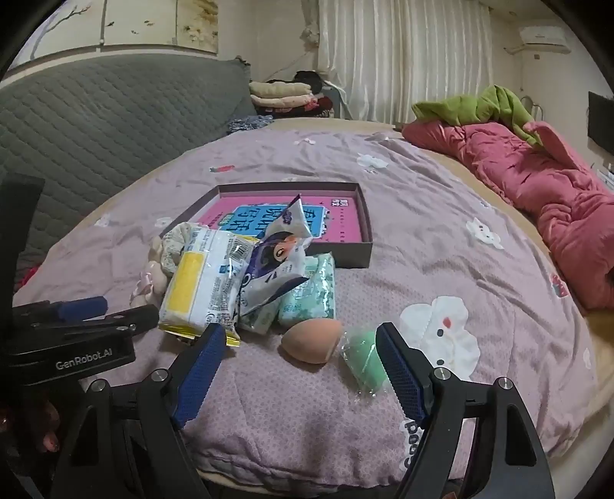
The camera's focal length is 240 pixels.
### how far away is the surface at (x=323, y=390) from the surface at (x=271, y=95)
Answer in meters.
2.054

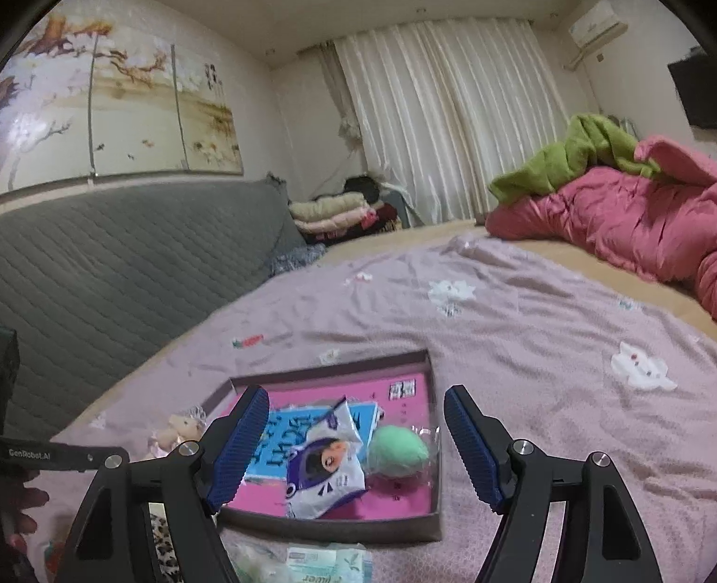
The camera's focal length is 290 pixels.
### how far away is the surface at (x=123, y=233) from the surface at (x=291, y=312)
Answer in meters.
0.621

